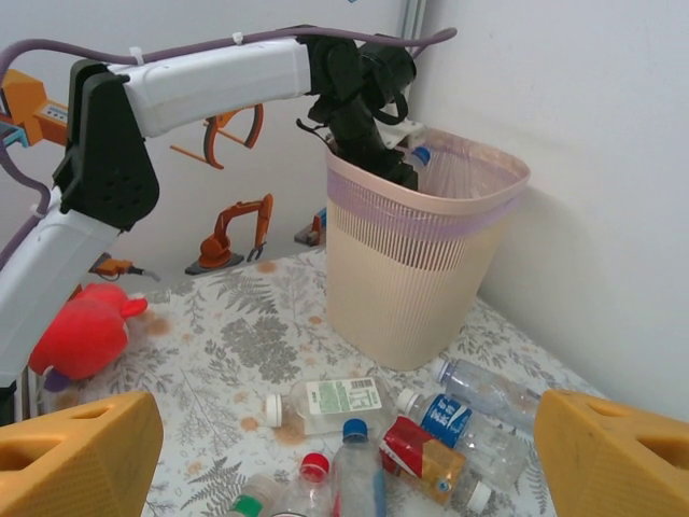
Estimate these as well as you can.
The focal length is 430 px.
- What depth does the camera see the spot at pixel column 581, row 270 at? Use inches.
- Maybe 27.6in.
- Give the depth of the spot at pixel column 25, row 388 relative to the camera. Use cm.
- Roughly 52.5cm from the viewpoint.
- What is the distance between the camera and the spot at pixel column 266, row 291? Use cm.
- Roughly 77.6cm from the viewpoint.
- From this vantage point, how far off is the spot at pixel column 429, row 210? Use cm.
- Close to 47.5cm.
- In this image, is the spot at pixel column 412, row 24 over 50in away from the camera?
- no
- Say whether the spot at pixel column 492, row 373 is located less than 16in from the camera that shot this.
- no
